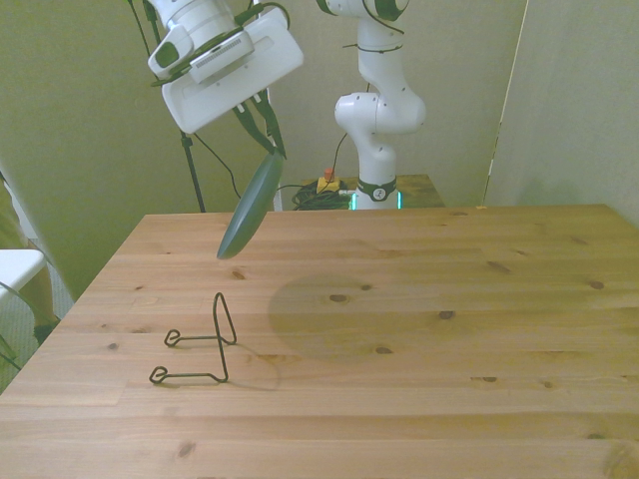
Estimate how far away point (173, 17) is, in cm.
48.5
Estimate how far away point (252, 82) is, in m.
0.54
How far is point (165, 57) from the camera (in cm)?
50.0
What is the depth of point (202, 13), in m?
0.48
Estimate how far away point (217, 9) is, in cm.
49.1
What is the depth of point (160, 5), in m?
0.49
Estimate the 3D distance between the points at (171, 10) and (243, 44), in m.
0.09
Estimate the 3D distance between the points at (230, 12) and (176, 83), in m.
0.12
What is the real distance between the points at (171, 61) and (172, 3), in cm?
6.5
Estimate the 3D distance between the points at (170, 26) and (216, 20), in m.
0.06
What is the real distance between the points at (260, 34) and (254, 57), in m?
0.03
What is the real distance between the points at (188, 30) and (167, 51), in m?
0.04
